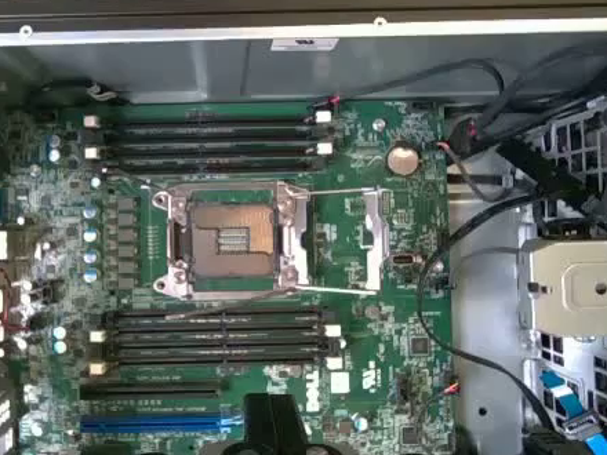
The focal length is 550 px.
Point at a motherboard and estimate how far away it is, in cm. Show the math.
Position in the image: (209, 255)
Endpoints: (4, 309), (419, 270)
Size in the image = sqrt((419 - 4)^2 + (309 - 270)^2) = 417 px
Actual size: about 27.4 cm
Distance = focal length * actual size / size in the image = 550 * 27.4 / 417 = 36.1 cm
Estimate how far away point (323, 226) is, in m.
0.359
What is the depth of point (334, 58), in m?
0.274
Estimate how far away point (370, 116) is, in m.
0.361
